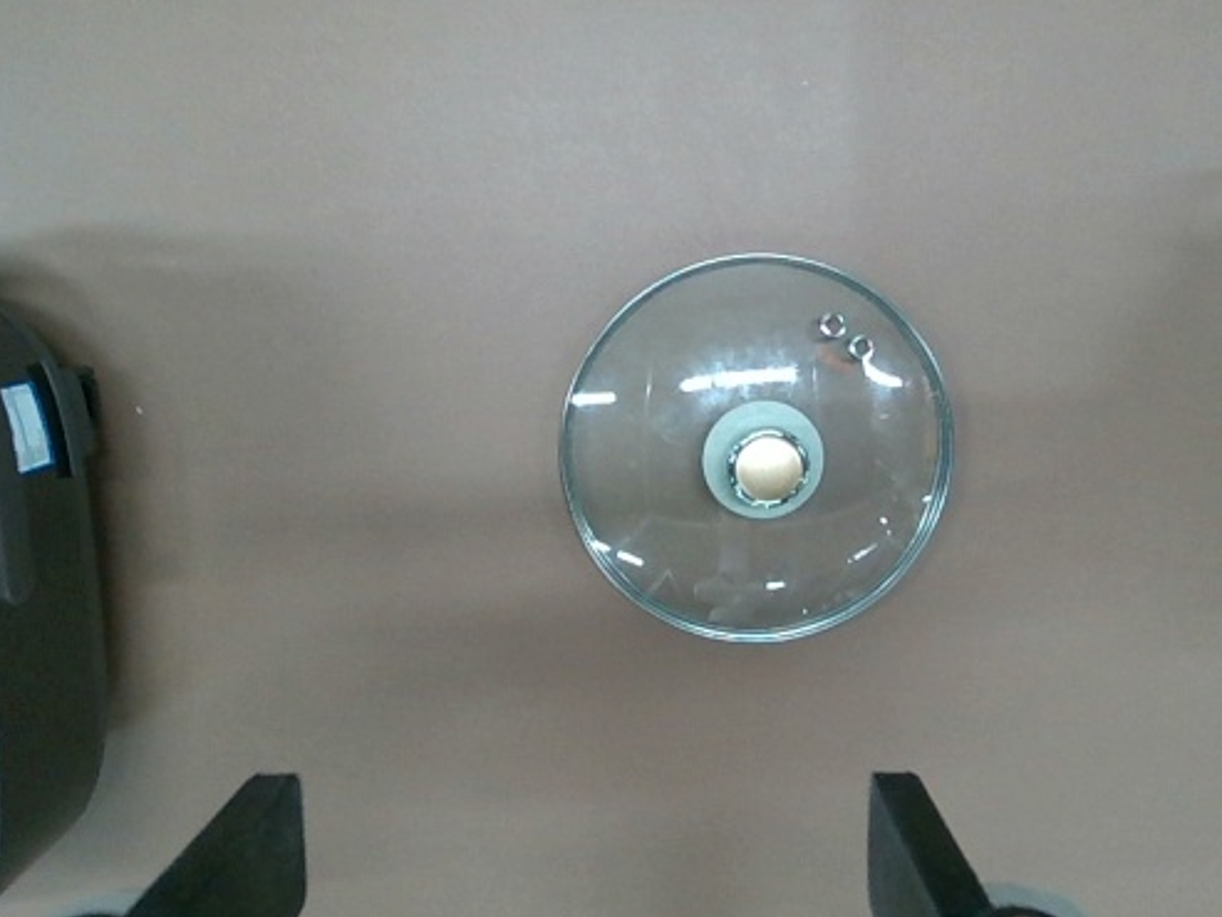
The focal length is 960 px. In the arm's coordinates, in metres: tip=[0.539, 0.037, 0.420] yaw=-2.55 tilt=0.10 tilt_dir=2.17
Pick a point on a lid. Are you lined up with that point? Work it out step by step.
Lid: pixel (754, 444)
Where the gripper would land: (632, 405)
Offset right in the picture ≈ 0.069 m
Offset up in the picture ≈ -0.016 m
Picture right, in the arm's axes = (cos(yaw), sin(yaw)) = (cos(-2.55), sin(-2.55)) = (-0.830, -0.558)
Picture up, in the arm's axes = (-sin(yaw), cos(yaw)) = (0.558, -0.830)
Move = offset right × picture right + offset up × picture up = 0.069 × (-0.830, -0.558) + (-0.016) × (0.558, -0.830) = (-0.066, -0.025) m
New position = tip + move = (0.539, 0.037) + (-0.066, -0.025) = (0.473, 0.012) m
Length of the move = √((-0.066)² + (-0.025)²) = 0.071 m
Lined up (within 0.02 m)? 0.071 ≥ 0.02, so no
